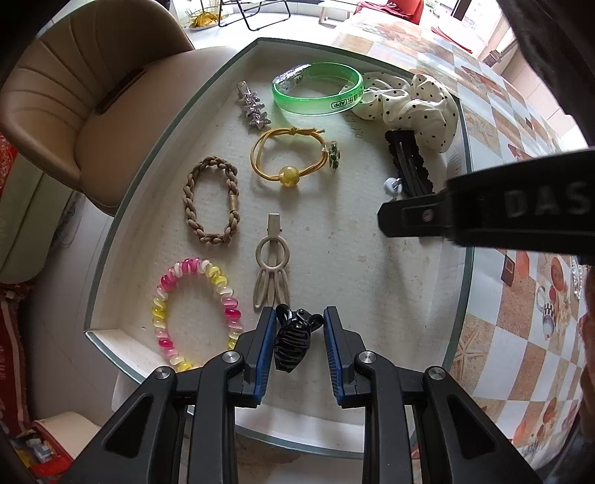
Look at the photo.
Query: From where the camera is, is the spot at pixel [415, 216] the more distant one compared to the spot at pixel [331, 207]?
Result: no
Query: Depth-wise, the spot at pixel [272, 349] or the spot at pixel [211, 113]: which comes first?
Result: the spot at pixel [272, 349]
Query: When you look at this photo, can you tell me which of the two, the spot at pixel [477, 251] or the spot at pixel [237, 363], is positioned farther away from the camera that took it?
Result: the spot at pixel [477, 251]
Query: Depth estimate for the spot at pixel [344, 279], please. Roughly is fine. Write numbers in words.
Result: thirteen centimetres
